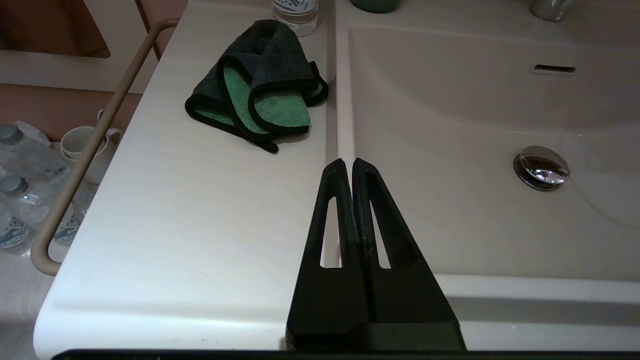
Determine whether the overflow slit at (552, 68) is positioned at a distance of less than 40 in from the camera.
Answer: yes
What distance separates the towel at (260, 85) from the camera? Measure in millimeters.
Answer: approximately 340 mm
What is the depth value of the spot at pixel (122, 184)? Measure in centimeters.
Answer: approximately 30.6 cm
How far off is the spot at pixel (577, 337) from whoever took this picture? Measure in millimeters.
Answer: approximately 256 mm
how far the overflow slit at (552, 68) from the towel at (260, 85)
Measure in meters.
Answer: approximately 0.403 m
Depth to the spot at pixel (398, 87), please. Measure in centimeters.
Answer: approximately 46.3 cm
